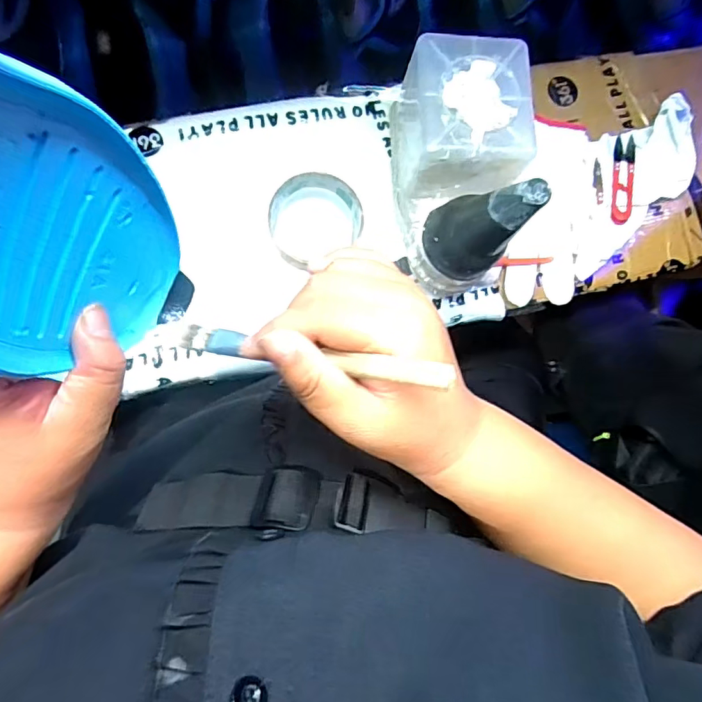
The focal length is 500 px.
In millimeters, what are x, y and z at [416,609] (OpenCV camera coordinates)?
(25, 98, 190)

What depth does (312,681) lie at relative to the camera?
171mm

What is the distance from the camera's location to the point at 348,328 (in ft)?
0.705

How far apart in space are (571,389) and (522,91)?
17.73 inches

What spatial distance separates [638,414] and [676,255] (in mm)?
209

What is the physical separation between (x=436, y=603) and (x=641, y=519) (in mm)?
164

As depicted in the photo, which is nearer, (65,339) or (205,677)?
(205,677)

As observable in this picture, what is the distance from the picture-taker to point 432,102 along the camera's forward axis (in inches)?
15.70

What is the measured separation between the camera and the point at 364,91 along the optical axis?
0.505 m

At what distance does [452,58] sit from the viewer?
0.406m

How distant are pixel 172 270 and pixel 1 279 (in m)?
0.102

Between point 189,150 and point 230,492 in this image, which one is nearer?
point 230,492

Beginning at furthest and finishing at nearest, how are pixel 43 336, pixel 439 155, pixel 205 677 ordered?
pixel 439 155 → pixel 43 336 → pixel 205 677

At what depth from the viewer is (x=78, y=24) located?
20.35 inches

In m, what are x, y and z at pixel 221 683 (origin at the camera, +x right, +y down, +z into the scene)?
(-0.042, 0.107, 0.163)

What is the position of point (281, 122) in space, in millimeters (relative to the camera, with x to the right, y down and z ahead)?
(-67, -221, 486)

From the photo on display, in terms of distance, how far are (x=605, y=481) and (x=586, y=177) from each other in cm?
35.2

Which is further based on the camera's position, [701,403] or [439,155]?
[701,403]

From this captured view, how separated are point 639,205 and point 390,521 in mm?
444

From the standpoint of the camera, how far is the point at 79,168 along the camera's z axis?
0.188 m

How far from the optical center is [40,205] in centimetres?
17.8

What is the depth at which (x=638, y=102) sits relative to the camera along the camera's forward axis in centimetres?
54.8

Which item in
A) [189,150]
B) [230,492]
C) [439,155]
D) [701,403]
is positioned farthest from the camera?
[701,403]
